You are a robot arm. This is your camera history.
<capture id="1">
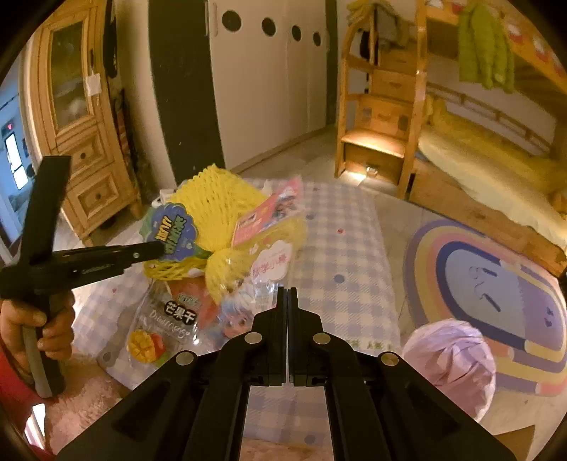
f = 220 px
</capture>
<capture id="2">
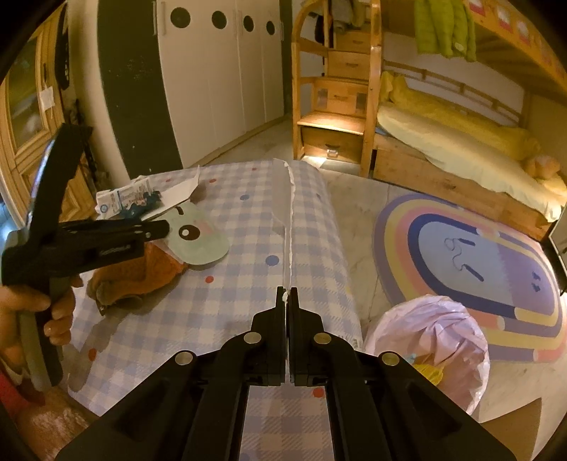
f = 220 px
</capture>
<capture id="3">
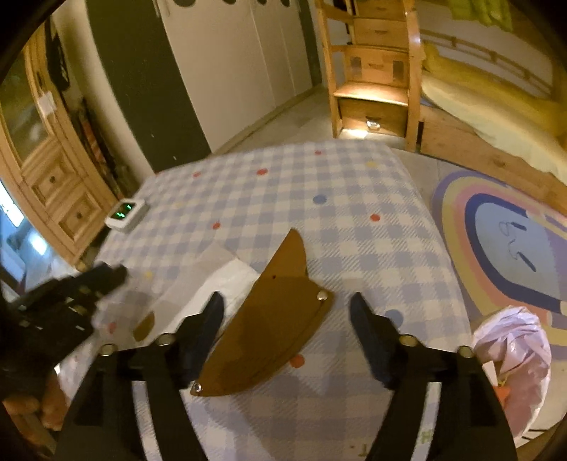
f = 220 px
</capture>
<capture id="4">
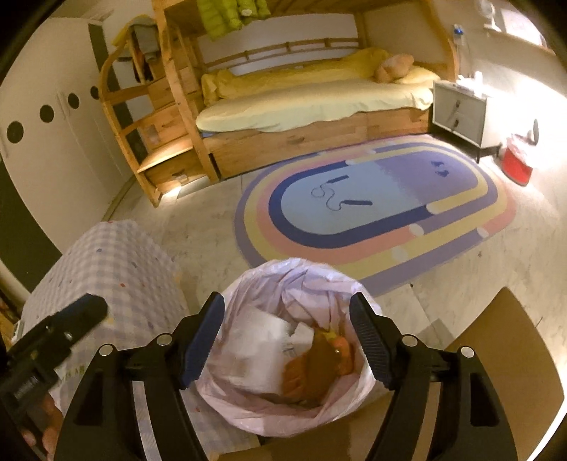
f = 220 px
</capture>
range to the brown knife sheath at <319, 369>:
13.2 inches
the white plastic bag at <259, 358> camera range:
14.1 inches
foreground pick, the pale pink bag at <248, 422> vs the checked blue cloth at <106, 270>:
the pale pink bag
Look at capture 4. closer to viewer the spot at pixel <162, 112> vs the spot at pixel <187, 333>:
the spot at pixel <187, 333>
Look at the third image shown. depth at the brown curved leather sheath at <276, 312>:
5.7 inches
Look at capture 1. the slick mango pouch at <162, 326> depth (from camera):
8.1 inches
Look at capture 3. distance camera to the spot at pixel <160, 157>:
35.1 inches
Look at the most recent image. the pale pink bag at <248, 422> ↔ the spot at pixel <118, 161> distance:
90.8 inches
